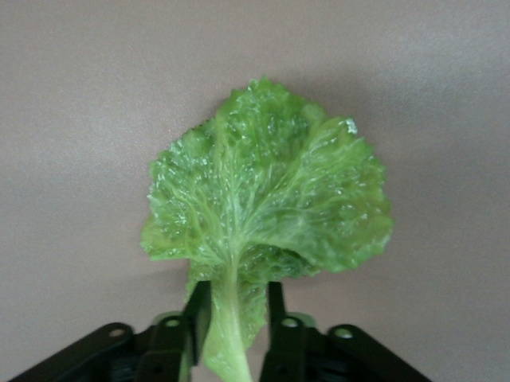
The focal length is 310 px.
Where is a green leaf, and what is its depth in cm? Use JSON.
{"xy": [267, 192], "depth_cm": 15.8}
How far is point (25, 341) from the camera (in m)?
0.195
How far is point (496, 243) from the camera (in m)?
0.182
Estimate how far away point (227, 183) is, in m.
0.159
